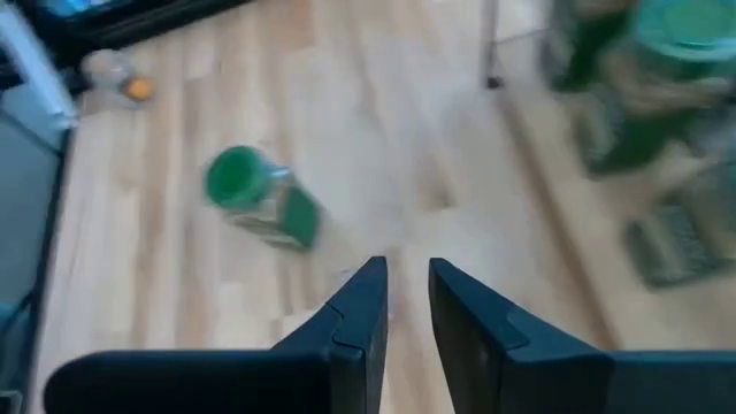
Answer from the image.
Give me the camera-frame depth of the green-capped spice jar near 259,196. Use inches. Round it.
9 inches
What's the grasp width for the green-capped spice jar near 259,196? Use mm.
50 millimetres
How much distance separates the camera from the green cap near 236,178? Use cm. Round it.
24 centimetres
